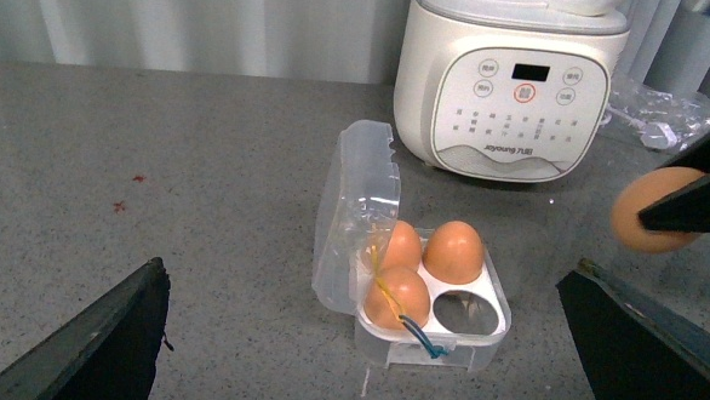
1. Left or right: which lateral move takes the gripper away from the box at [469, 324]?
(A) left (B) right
A
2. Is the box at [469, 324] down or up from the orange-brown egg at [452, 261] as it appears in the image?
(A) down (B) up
A
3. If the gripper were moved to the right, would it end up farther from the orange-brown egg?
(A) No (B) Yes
A
